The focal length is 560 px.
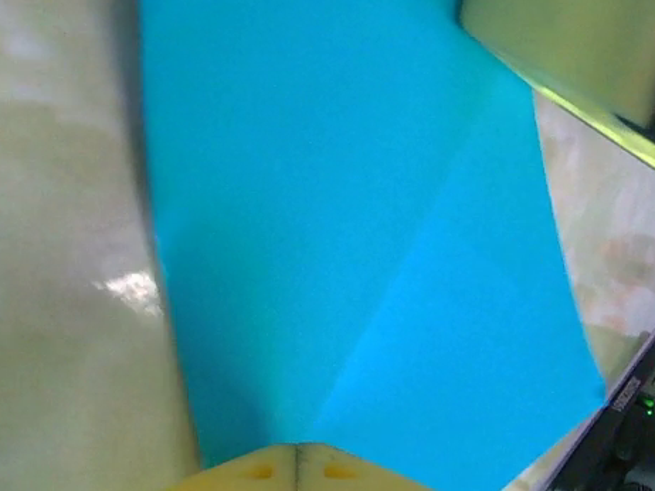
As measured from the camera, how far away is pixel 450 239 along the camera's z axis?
109mm

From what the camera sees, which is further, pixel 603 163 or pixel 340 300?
pixel 603 163

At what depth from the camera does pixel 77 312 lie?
6.3cm

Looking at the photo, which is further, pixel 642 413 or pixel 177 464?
pixel 642 413

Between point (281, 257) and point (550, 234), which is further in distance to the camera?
point (550, 234)

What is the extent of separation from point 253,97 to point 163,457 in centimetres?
5.2

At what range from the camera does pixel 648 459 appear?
332 millimetres

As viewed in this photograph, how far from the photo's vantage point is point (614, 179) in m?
0.22

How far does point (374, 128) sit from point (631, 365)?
14.44 inches

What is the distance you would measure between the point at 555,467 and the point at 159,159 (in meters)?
0.29

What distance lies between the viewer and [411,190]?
0.10 m

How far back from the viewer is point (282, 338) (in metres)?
0.08

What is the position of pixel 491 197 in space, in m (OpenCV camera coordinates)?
(0.033, -0.010, 0.116)

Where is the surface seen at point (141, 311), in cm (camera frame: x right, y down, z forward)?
(-2.4, 0.8, 6.9)

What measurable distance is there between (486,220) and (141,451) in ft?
0.26

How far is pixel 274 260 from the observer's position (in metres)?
0.08

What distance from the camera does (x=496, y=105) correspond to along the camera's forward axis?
110mm

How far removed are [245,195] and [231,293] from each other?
1.3cm

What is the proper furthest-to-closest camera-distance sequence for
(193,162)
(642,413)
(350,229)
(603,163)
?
1. (642,413)
2. (603,163)
3. (350,229)
4. (193,162)

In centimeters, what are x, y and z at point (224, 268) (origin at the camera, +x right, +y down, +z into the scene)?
(-1.4, 0.3, 7.3)

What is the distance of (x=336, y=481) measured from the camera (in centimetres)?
7.6

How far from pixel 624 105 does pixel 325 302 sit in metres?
0.05

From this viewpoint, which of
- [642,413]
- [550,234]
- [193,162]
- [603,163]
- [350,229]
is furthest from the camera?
[642,413]
